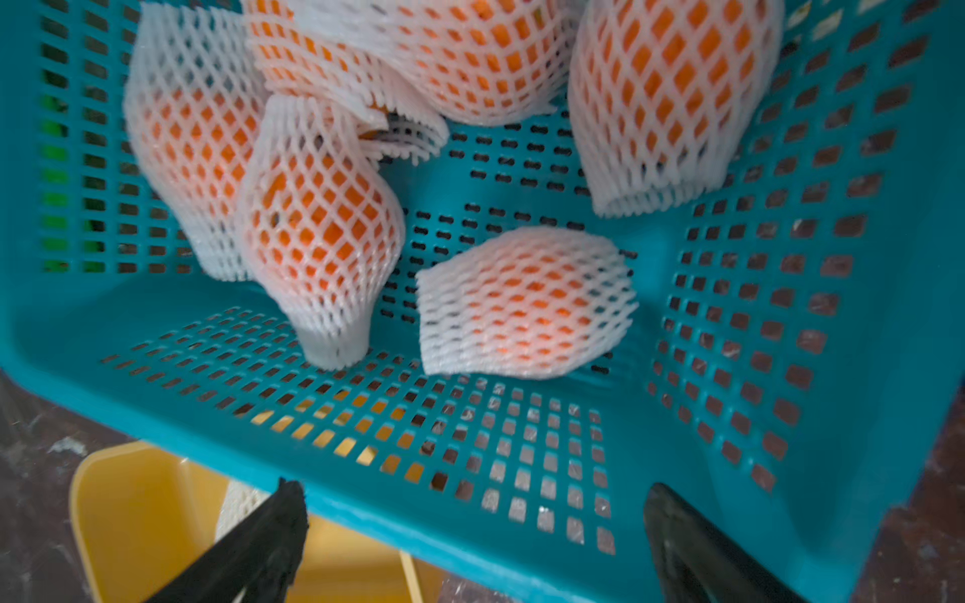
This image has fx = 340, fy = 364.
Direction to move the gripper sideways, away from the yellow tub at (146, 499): right.
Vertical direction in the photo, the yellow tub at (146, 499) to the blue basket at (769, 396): up.
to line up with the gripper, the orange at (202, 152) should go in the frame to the right.
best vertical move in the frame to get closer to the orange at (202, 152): up
